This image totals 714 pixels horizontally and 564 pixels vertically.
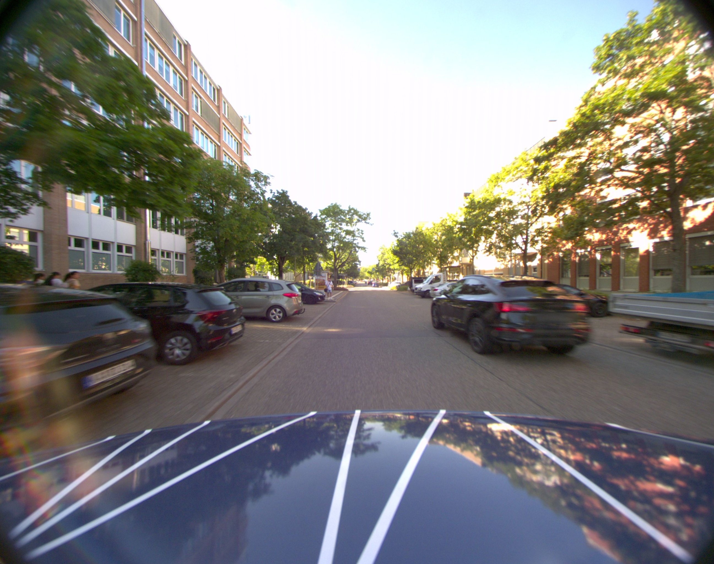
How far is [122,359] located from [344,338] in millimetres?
5151

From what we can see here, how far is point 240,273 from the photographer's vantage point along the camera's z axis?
24.1 m

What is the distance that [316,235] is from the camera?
88.6ft

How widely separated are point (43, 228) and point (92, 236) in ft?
8.04

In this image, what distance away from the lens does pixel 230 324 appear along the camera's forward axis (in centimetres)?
508

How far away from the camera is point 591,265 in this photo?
1975cm

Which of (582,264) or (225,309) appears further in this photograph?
(582,264)

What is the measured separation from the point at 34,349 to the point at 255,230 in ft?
48.4

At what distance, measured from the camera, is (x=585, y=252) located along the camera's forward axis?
67.3ft

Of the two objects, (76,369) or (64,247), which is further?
(64,247)

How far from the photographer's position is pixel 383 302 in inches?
713

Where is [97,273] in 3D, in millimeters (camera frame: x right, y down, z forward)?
(-17159, -775, 16497)

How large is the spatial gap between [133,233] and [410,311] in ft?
69.3

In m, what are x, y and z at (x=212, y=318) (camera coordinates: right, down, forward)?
(-2.71, 0.63, 4.65)

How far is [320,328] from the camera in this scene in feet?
29.8

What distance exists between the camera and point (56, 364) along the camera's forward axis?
220 centimetres

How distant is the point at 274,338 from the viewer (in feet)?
24.0

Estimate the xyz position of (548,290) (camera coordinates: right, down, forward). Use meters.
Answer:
(3.08, 0.10, 4.06)

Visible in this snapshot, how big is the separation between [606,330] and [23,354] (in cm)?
641

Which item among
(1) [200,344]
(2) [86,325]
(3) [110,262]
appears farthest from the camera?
(3) [110,262]

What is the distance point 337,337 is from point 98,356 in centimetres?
550

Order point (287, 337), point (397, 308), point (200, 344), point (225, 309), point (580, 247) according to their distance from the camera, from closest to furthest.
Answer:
point (200, 344) < point (225, 309) < point (287, 337) < point (397, 308) < point (580, 247)
